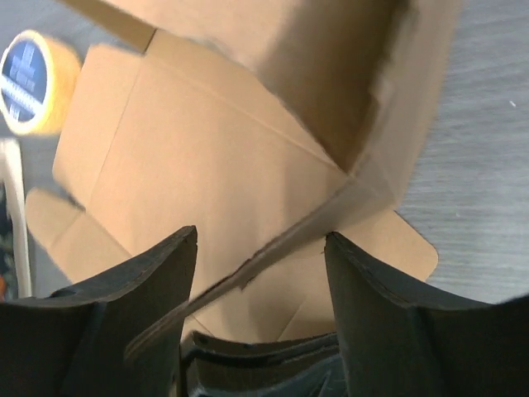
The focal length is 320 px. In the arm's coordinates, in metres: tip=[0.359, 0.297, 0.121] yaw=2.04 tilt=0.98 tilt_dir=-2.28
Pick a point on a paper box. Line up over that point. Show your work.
Paper box: at (177, 138)
Where the gripper would land: (329, 223)
Offset right in the image: about -0.144 m
Offset up in the image: about 0.073 m
Image right, in the arm's axes = (cos(yaw), sin(yaw)) = (cos(2.04), sin(2.04)) = (-0.452, 0.892)
Image up, in the arm's axes = (-sin(yaw), cos(yaw)) = (-0.892, -0.452)
Move = offset right * image right + offset up * image up = -0.144 * (-0.452, 0.892) + 0.073 * (-0.892, -0.452) = (0.000, -0.161) m
Goal = tip + move = (0.359, 0.297) + (0.000, -0.161) = (0.359, 0.136) m
Length of the move = sqrt(0.000^2 + (-0.161)^2) = 0.161 m
Lined up before moving (within 0.02 m)? 0.161 >= 0.02, so no
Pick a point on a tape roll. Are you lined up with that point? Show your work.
Tape roll: at (39, 66)
Where the gripper would land: (329, 223)
Offset right in the image: about -0.295 m
Offset up in the image: about 0.153 m
Image right, in the arm's axes = (cos(yaw), sin(yaw)) = (cos(2.04), sin(2.04)) = (-0.452, 0.892)
Image up, in the arm's axes = (-sin(yaw), cos(yaw)) = (-0.892, -0.452)
Move = offset right * image right + offset up * image up = -0.295 * (-0.452, 0.892) + 0.153 * (-0.892, -0.452) = (-0.003, -0.332) m
Goal = tip + move = (0.359, 0.297) + (-0.003, -0.332) = (0.356, -0.035) m
Length of the move = sqrt((-0.003)^2 + (-0.332)^2) = 0.332 m
Lined up (within 0.02 m)? 0.332 >= 0.02, so no
